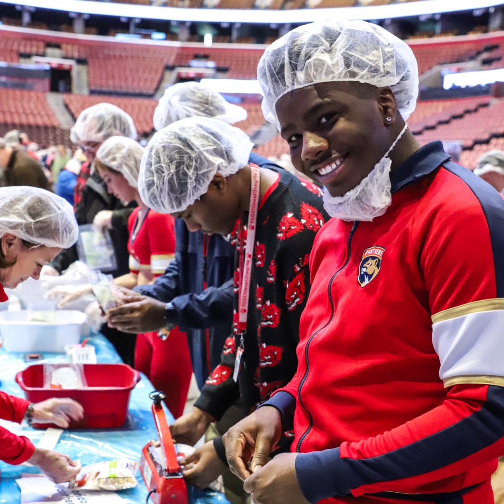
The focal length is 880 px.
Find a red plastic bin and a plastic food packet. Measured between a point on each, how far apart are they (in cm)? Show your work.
Red plastic bin: pixel (92, 397), depth: about 238.5 cm
Plastic food packet: pixel (108, 475), depth: about 210.5 cm
Gap across the image: about 16.6 cm
Depth gap = 238.5 - 210.5 = 28.0 cm
Total distance = sqrt(gap across the image^2 + depth gap^2) = sqrt(16.6^2 + 28.0^2) = 32.6 cm
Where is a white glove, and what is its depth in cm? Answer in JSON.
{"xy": [67, 293], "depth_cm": 339.4}
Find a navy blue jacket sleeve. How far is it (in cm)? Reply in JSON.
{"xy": [204, 307], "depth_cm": 246.4}
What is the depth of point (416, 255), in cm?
155.0
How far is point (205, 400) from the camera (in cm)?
227.4
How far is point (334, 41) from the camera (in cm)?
165.6
